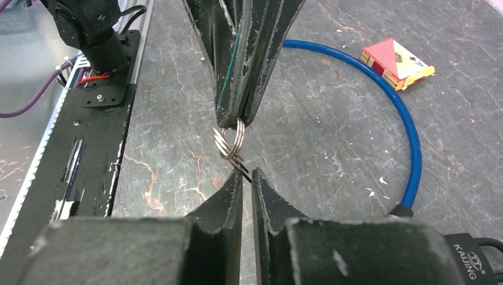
What's the minimum gripper opening that fits around the red-and-yellow box? [centimeters] Answer: roughly 9.8 centimetres
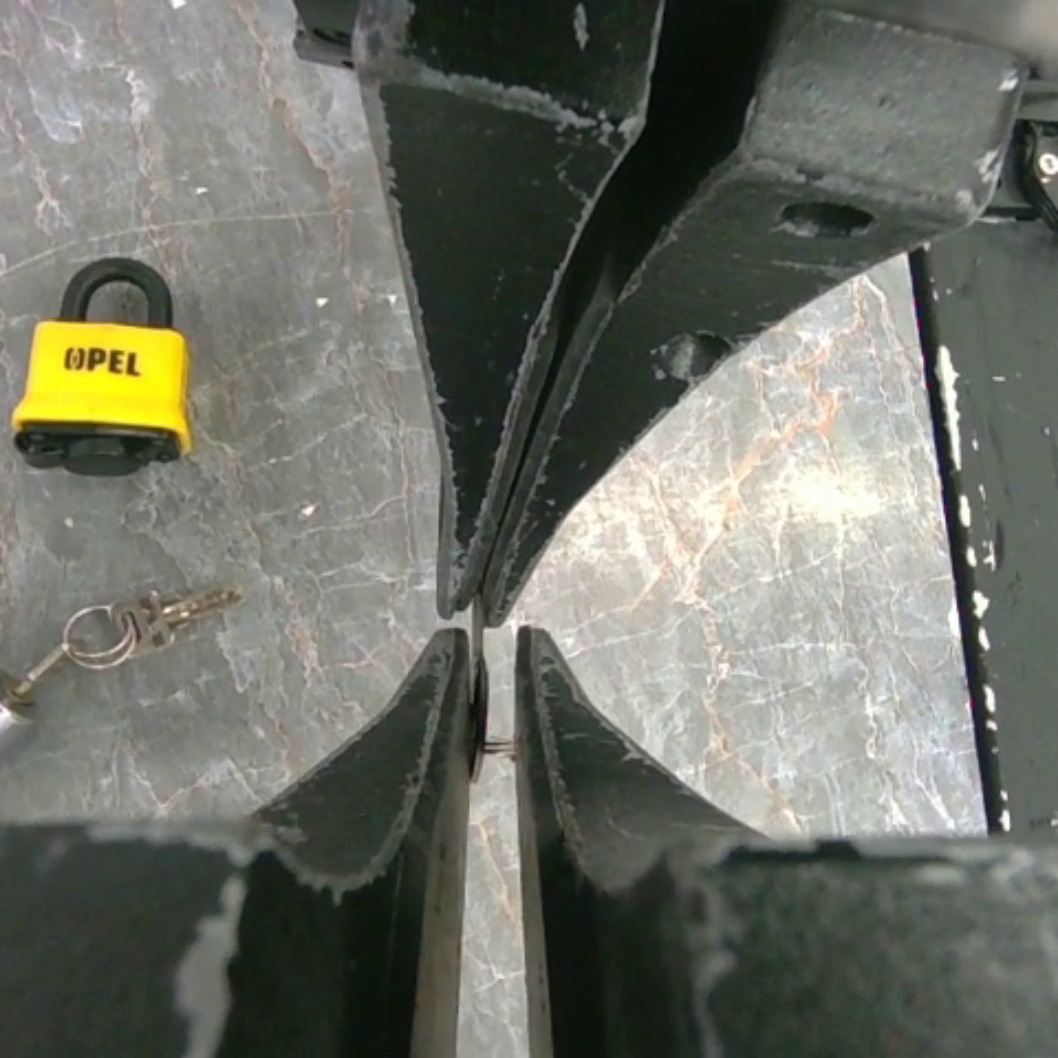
What's the minimum gripper opening that fits around the yellow padlock? [centimeters] Answer: roughly 4.5 centimetres
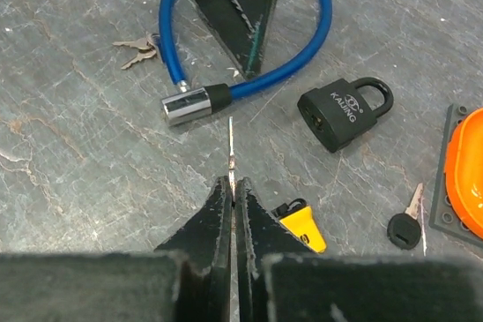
What's the minimum gripper opening that fits around the black padlock? [centimeters] Answer: roughly 5.2 centimetres
